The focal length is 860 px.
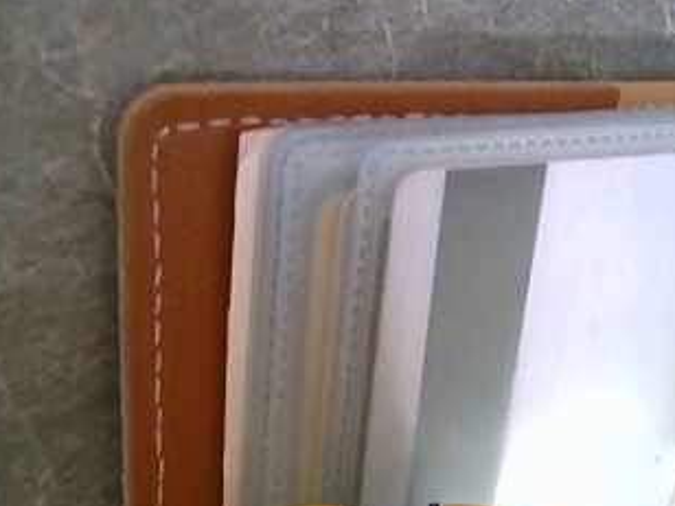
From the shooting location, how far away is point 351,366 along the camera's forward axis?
8.9 cm

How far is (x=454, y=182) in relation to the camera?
0.09 meters

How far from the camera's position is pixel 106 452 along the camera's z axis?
92 millimetres

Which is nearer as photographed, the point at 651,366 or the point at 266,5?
the point at 266,5

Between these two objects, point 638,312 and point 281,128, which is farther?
point 638,312

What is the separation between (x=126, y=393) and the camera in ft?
0.28

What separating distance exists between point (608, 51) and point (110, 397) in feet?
0.23

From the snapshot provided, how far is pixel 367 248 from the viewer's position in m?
0.09

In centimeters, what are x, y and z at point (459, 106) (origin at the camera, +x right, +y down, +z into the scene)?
(1.3, -1.6, 9.2)

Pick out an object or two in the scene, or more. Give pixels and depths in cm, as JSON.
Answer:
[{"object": "white credit card", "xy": [568, 334], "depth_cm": 10.1}]

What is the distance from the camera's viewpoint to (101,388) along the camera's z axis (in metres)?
0.09

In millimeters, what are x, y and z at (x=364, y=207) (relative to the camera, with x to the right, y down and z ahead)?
(3, -4, 83)

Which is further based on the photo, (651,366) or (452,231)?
(651,366)

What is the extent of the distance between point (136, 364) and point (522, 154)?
1.74 inches

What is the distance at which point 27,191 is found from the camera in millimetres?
77

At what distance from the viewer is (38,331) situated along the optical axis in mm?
83

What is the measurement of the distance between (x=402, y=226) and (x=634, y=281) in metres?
0.04
